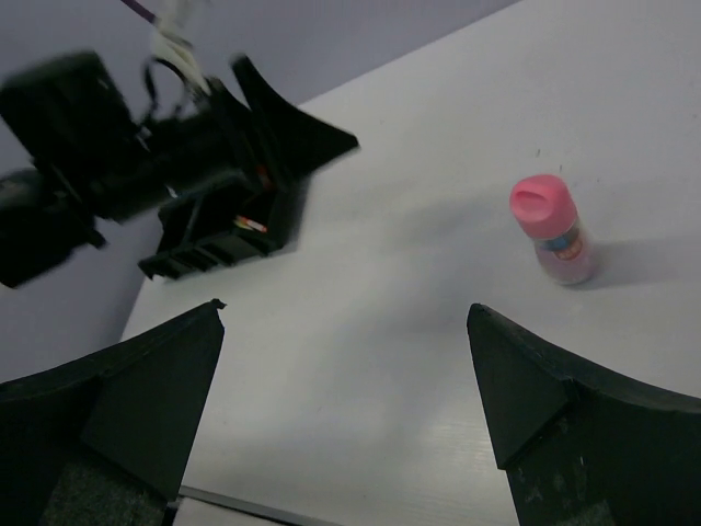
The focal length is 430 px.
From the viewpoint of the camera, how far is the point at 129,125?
30.6 centimetres

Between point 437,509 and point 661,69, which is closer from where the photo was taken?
point 437,509

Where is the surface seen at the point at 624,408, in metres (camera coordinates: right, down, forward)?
(0.039, 0.022, 0.063)

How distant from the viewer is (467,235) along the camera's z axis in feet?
1.61

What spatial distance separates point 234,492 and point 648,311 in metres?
0.48

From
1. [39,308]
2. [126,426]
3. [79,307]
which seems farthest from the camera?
[79,307]

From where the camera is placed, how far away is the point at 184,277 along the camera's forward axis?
0.82 metres

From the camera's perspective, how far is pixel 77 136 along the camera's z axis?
289 mm

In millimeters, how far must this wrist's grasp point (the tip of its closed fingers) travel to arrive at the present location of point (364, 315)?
378

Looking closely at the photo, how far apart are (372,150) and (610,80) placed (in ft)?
1.06

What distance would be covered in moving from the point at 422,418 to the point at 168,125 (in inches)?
13.64

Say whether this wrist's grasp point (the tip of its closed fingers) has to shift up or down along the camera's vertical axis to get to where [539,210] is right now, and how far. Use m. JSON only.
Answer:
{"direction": "up", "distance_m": 0.055}

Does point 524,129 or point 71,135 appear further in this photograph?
point 524,129

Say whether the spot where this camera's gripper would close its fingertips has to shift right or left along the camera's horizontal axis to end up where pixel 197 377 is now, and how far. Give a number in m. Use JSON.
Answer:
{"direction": "left", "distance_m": 0.043}

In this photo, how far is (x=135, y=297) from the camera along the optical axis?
941mm

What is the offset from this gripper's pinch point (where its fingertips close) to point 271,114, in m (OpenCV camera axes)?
(-0.062, -0.129, 0.176)

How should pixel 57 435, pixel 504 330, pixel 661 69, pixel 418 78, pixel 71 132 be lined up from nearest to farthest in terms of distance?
1. pixel 57 435
2. pixel 504 330
3. pixel 71 132
4. pixel 661 69
5. pixel 418 78

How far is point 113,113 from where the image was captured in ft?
0.96

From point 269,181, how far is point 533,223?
20.8 centimetres

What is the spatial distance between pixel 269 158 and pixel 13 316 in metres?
0.73

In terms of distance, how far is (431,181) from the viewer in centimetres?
56.2

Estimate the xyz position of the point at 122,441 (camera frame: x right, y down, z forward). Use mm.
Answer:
(-49, 38, 88)

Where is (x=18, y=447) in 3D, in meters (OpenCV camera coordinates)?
(-0.050, 0.027, 0.062)

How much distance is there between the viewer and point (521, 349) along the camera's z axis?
101mm

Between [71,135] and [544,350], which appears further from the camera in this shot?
[71,135]

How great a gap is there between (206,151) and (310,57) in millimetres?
519

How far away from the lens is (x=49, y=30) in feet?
2.65
